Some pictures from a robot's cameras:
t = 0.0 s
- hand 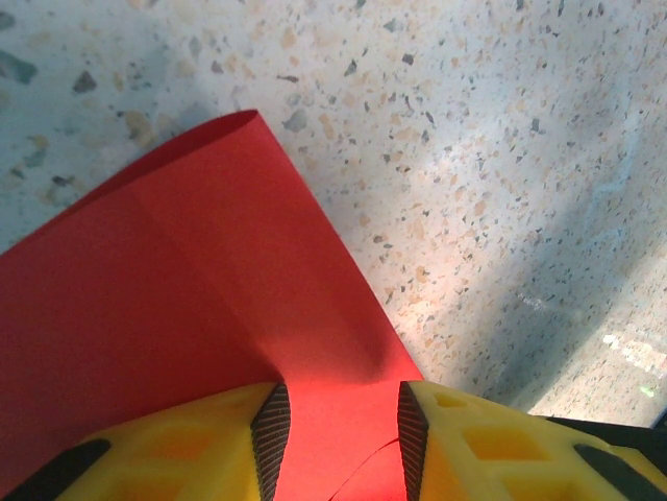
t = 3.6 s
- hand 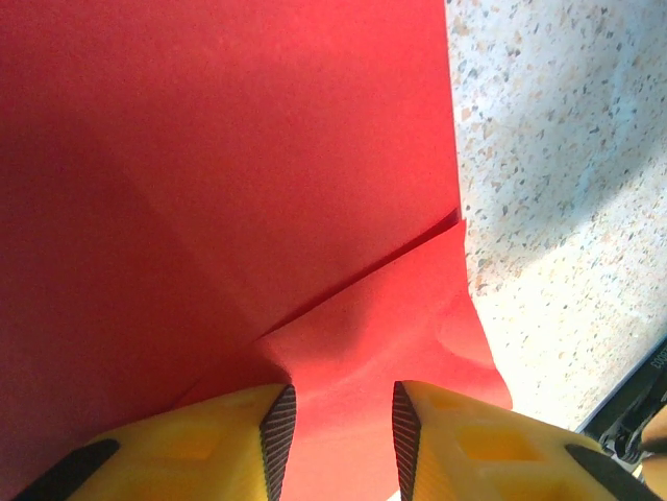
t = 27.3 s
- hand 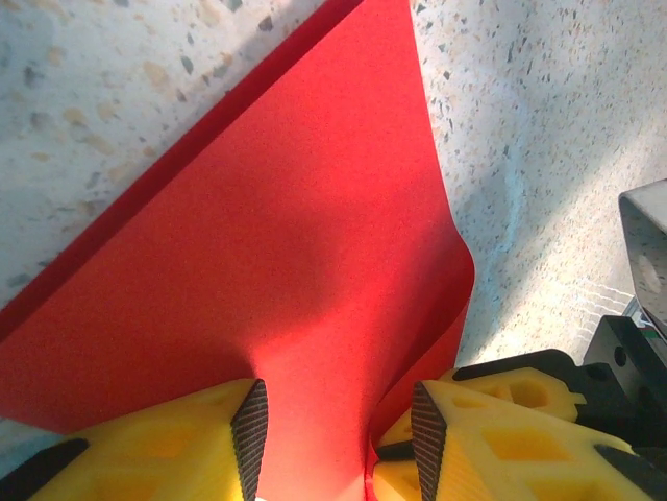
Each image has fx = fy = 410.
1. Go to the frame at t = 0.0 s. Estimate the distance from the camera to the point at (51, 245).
2 inches
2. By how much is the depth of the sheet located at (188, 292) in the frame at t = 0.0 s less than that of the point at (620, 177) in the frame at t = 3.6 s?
3 inches
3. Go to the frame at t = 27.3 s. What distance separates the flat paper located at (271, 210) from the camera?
3 inches
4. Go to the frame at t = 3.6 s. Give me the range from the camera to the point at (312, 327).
3 inches
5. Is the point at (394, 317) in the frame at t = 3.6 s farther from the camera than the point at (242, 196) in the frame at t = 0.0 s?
yes
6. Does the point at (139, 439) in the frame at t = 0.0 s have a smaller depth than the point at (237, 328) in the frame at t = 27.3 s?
yes
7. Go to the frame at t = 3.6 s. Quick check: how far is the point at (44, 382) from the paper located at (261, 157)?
2 inches
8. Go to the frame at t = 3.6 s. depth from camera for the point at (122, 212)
2 inches
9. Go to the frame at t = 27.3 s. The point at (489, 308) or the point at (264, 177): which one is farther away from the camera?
the point at (489, 308)
